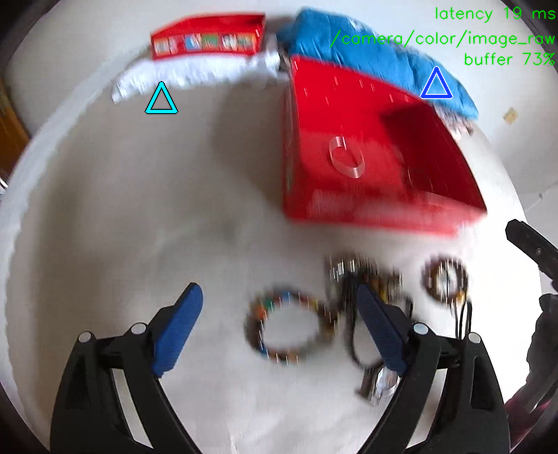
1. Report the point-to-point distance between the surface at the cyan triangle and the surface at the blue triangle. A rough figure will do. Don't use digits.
fifty-two centimetres
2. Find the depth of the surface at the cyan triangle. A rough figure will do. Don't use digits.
twenty-five centimetres
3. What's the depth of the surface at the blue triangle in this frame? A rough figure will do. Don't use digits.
twenty-seven centimetres
